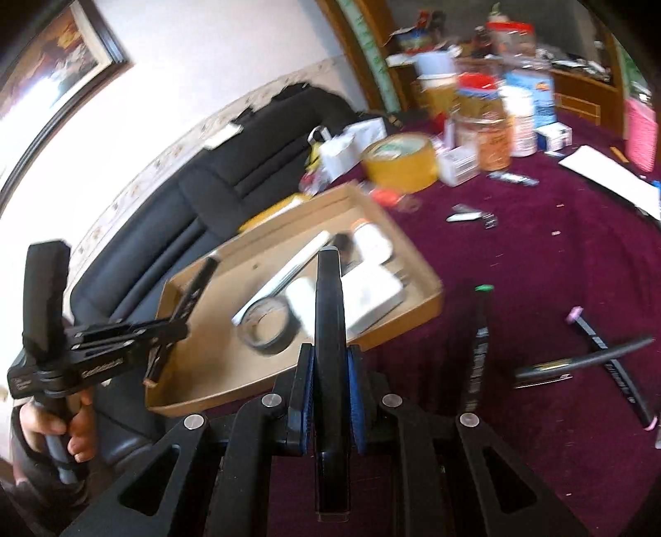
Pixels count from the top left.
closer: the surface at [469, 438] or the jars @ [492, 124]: surface at [469, 438]
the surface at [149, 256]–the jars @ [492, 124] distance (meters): 1.176
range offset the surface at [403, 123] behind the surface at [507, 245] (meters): 0.813
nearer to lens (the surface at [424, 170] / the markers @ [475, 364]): markers @ [475, 364]
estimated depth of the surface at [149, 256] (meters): 0.890
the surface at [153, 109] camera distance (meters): 0.824
